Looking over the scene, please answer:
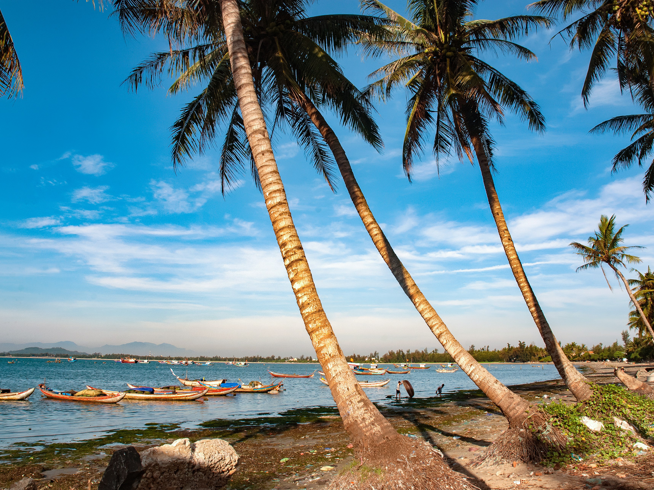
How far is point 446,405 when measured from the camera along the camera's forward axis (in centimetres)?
2246

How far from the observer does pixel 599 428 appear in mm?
7000

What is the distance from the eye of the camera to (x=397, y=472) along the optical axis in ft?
12.8

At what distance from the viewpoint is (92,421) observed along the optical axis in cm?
1987

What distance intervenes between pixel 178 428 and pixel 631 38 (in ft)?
70.8

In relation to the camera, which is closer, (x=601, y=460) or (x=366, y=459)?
(x=366, y=459)

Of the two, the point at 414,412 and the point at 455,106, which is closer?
the point at 455,106

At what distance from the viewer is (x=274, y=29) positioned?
394 inches

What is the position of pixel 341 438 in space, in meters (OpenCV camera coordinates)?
(0.51, 6.57, 13.32)

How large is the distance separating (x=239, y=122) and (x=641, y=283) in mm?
37877

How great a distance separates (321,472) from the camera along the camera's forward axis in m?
8.86

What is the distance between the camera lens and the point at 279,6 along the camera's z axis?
10.3 m

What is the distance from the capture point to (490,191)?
11.2 m

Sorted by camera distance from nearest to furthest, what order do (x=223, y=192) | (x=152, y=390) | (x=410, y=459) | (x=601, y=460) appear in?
1. (x=410, y=459)
2. (x=601, y=460)
3. (x=223, y=192)
4. (x=152, y=390)

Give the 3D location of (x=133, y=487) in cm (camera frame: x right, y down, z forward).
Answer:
(-329, 413, 670)

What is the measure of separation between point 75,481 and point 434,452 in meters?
9.17

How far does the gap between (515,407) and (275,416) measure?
1560 cm

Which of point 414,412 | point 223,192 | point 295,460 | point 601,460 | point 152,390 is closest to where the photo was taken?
point 601,460

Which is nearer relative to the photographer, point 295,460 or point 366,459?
point 366,459

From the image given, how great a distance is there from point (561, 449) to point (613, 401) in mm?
1973

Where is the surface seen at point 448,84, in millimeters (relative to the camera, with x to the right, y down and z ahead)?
(3536, -4662, 11327)

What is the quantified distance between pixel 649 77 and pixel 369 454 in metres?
14.3

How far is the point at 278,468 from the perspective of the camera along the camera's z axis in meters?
9.58
